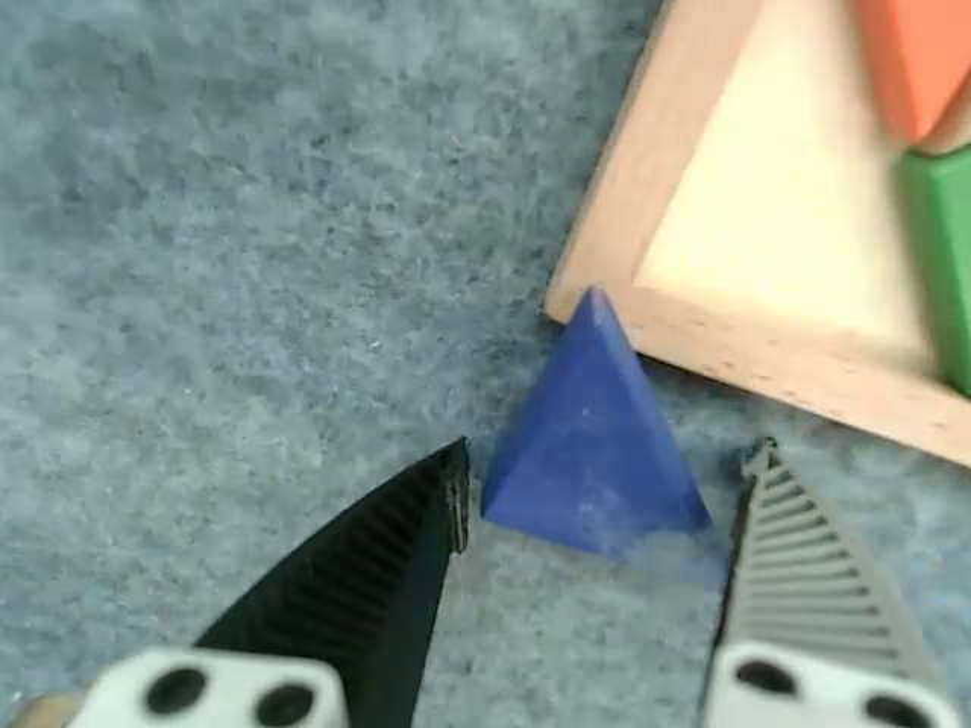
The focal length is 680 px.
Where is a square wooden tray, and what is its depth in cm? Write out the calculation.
Location: (739, 231)
Edges: (755, 391), (864, 72)
Size in pixels = sqrt((864 - 755)**2 + (391 - 72)**2) = 337 px
Real size ~ 4.5 cm
Distance = focal length * real size / size in pixels = 680 * 4.5 / 337 = 9.1 cm
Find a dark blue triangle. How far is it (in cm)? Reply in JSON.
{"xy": [618, 466], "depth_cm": 10.0}
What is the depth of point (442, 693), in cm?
14.4
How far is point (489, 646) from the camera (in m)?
0.14
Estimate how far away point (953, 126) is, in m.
0.09
